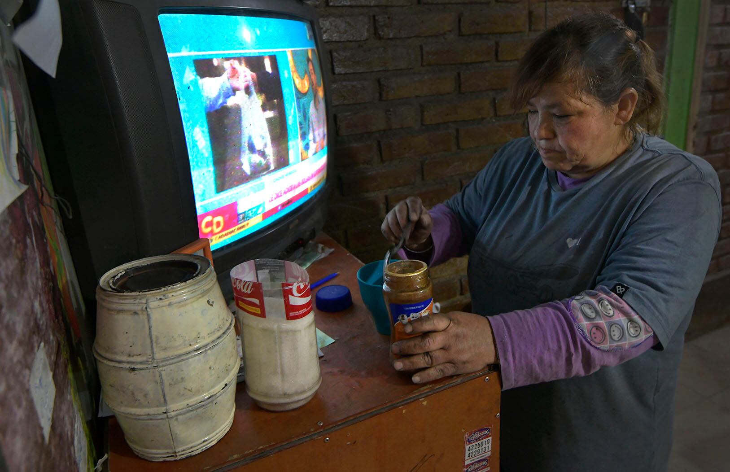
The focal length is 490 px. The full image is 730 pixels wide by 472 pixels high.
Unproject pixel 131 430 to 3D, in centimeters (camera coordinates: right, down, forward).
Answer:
(-29, 24, 60)

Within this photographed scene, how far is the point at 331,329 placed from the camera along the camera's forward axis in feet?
3.00

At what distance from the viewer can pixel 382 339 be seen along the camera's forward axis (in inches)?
34.0

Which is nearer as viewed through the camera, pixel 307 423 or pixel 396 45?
pixel 307 423

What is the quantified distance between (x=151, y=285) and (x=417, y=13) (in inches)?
54.6

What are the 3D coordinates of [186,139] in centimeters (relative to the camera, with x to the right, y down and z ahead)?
(-28, -15, 77)

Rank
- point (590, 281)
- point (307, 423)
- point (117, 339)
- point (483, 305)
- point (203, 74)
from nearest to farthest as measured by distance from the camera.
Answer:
point (117, 339), point (307, 423), point (203, 74), point (590, 281), point (483, 305)

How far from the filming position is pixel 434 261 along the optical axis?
4.21 ft

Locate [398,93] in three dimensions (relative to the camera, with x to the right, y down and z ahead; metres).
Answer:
(0.12, -0.49, 1.67)

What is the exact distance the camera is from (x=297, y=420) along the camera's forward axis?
68 cm

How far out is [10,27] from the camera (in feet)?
2.02

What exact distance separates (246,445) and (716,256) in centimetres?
285

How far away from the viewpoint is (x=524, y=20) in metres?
1.81

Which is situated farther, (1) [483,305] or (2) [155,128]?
(1) [483,305]

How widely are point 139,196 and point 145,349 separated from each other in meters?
0.25

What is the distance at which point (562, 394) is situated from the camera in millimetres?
1000

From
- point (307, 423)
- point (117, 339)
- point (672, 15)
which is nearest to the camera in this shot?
point (117, 339)

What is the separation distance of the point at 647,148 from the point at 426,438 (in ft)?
2.40

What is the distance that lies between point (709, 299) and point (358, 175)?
2.10 m

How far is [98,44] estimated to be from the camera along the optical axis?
638mm

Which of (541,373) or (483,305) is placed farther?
(483,305)

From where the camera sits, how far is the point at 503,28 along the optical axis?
178 cm

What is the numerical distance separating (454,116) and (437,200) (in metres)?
0.32
